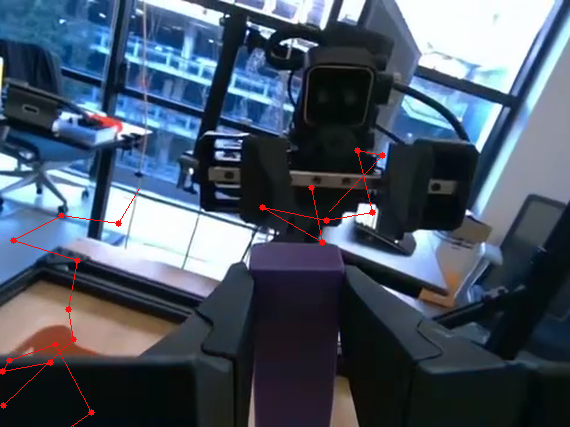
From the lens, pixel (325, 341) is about ten centimetres away.
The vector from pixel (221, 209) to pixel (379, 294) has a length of twenty-two centimetres.
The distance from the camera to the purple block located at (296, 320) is ten centimetres.
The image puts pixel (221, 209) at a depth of twenty-nine centimetres.
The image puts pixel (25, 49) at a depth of two hundred sixty centimetres.
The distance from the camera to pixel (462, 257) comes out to three hundred four centimetres.
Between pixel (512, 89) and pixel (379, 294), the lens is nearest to pixel (379, 294).
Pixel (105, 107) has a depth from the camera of three hundred twenty-four centimetres.
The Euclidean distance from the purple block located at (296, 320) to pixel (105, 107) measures three hundred sixty-four centimetres.
